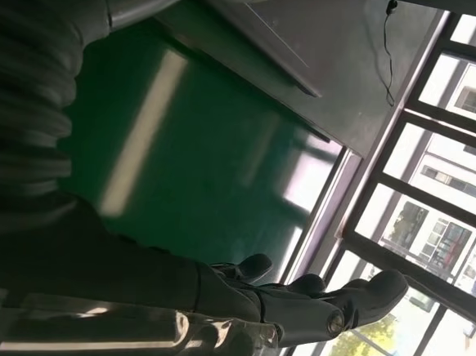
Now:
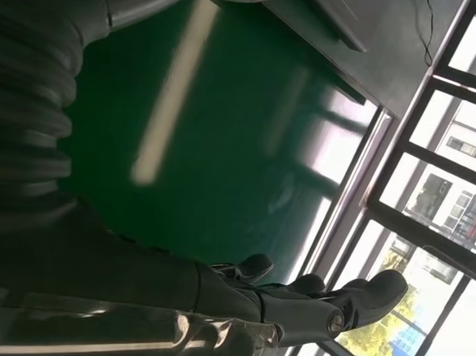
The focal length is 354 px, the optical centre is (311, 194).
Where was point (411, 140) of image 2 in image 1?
[385, 170]
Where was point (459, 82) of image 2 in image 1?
[429, 115]
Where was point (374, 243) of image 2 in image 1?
[350, 275]
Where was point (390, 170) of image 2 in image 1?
[365, 200]
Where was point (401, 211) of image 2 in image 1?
[377, 241]
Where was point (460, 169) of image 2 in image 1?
[433, 199]
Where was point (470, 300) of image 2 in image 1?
[449, 328]
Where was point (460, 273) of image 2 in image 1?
[437, 302]
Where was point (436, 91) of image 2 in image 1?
[407, 124]
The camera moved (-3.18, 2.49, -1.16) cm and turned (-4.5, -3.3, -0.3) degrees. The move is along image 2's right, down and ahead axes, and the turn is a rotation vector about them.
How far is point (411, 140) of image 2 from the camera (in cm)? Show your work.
Same point in image 1: (385, 170)
Lens distortion: small
With the camera's turn undone = (385, 170) rotated by (4.5, 3.3, 0.3) degrees = (408, 142)
Disparity in x = 408 - 411 = -3 px, too small to triangulate
Depth by eye ≈ 245.5 cm
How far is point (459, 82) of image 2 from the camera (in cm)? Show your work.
Same point in image 1: (429, 115)
Lens distortion: small
With the camera's turn undone = (429, 115) rotated by (4.5, 3.3, 0.3) degrees = (455, 84)
Disparity in x = 455 - 459 = -4 px, too small to triangulate
Depth by eye ≈ 231.1 cm
